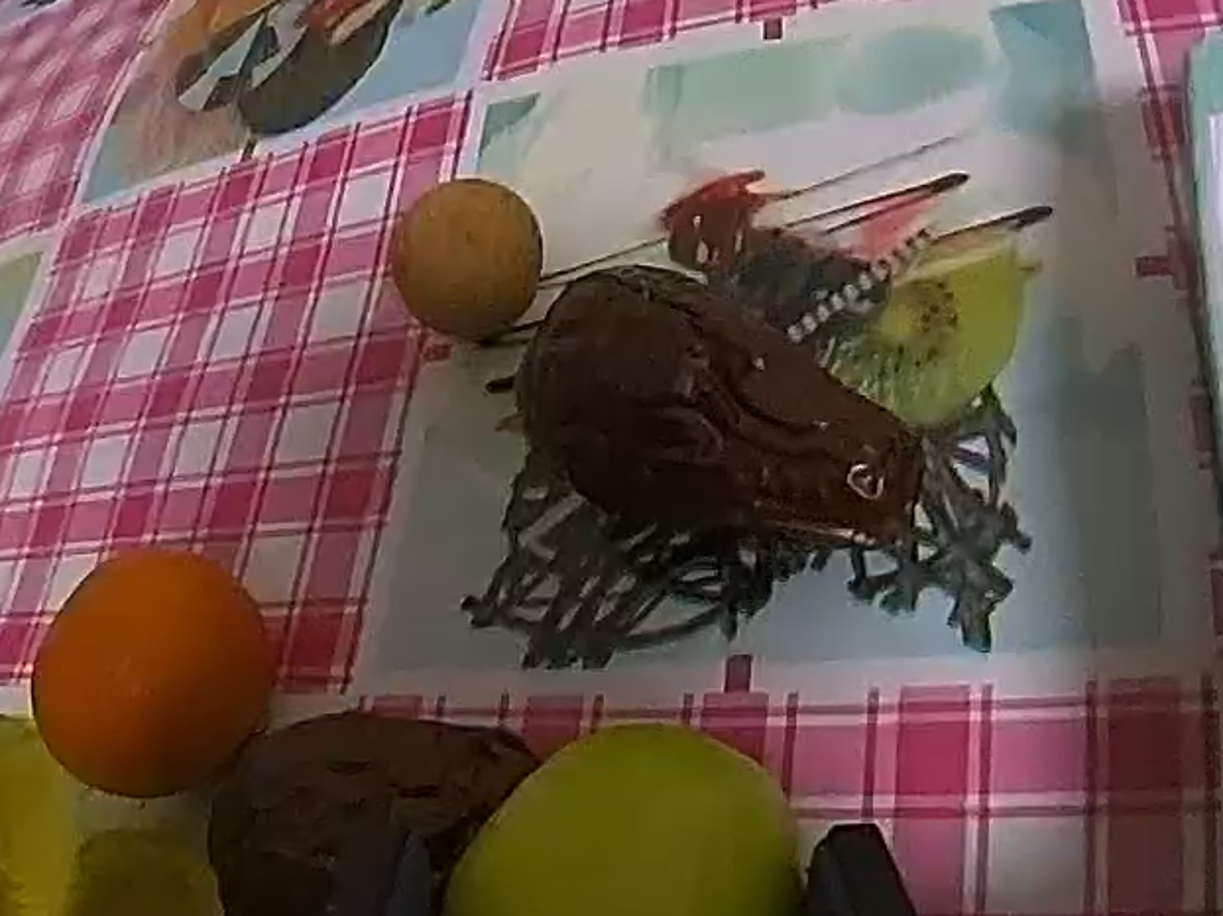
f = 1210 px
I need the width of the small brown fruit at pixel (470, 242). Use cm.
2.5 cm

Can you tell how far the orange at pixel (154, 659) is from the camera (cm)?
16.0 cm

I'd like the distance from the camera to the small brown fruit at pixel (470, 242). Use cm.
18.4 cm

